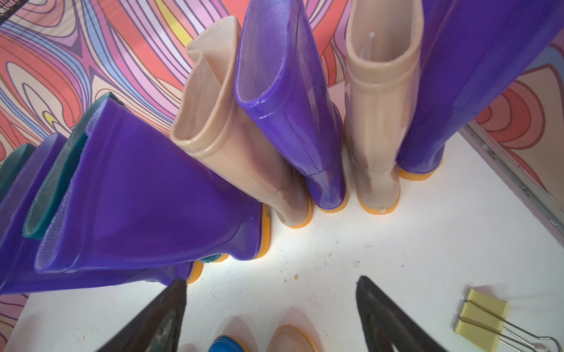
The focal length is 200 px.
Input: Select one: which is closer to the gripper's fingertips, the binder clip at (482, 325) or the purple boot at (147, 210)?
A: the purple boot
B: the binder clip
Output: A
Input: Look at the binder clip: is the beige rain boot at (386, 92) to its left or its right in the photo?
A: right
B: left
Output: B
Input: hey, quick one: if someone slid the purple boot at (147, 210) over to the beige rain boot at (386, 92), would it be getting closer to the camera or farther from it?
A: farther
B: closer
Output: B
Input: In the image, does the beige rain boot at (386, 92) appear up or down from the binder clip?
A: down
B: up
Output: B
